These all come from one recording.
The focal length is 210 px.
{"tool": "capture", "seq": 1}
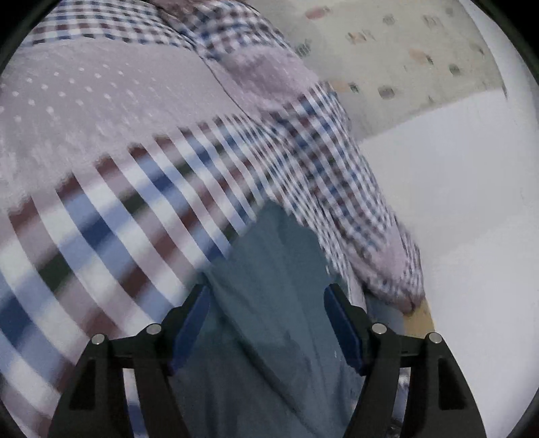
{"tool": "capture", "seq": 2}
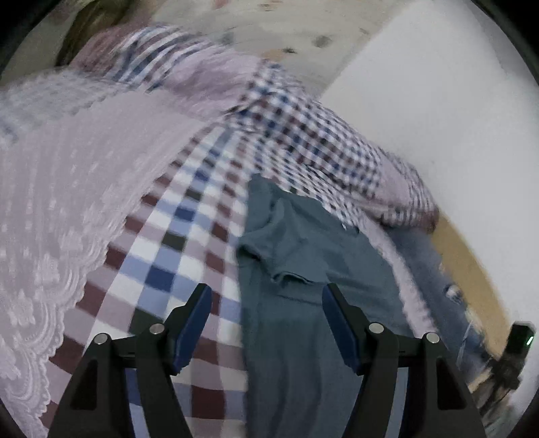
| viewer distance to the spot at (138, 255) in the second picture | 0.162 m |
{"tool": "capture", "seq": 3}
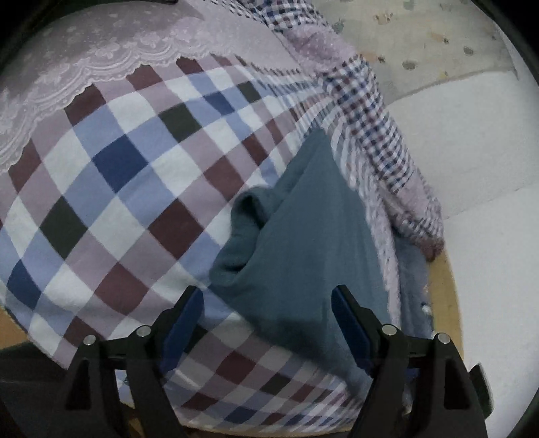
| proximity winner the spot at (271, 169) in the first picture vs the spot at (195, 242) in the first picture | The spot at (195, 242) in the first picture |
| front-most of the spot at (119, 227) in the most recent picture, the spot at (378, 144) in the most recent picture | The spot at (119, 227) in the most recent picture |
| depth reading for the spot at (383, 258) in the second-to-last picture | 0.497 m |
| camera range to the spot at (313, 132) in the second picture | 0.625 m |
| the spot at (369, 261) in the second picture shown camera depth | 0.412 m |
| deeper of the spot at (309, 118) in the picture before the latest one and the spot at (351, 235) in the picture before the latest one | The spot at (309, 118) in the picture before the latest one |
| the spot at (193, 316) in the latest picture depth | 0.093 m |
